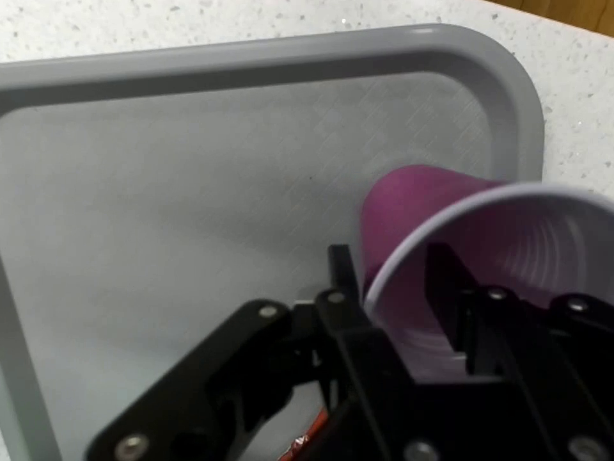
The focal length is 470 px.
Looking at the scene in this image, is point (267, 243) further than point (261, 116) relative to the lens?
Yes

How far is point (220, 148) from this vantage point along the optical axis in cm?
23.8

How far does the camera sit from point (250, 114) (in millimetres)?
233

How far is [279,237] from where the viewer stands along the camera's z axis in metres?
0.253

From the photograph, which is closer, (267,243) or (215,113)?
(215,113)

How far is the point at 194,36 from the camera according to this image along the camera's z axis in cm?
22.4

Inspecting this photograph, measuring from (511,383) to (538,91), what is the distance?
0.618 feet

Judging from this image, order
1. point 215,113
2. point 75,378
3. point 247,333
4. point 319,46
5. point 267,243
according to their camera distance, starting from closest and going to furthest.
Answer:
point 247,333
point 319,46
point 215,113
point 267,243
point 75,378

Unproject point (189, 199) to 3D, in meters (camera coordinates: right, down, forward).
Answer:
(-0.062, -0.016, 0.247)

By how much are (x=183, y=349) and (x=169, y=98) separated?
0.142m

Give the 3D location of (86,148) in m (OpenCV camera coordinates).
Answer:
(-0.113, -0.042, 0.238)

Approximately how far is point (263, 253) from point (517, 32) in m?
0.168

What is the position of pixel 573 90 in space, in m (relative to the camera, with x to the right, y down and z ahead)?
(0.132, -0.070, 0.232)

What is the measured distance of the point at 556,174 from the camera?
0.245 m

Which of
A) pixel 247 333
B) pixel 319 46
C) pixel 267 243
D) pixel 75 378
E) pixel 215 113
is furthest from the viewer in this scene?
pixel 75 378

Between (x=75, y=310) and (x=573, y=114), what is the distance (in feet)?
0.943

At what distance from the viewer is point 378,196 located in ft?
0.732

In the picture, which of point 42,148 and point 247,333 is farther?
point 42,148

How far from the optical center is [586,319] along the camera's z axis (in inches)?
4.51

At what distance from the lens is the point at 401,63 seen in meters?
0.221

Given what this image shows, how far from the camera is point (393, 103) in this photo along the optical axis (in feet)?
0.759

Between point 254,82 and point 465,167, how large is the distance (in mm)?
115

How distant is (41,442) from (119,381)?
0.063m
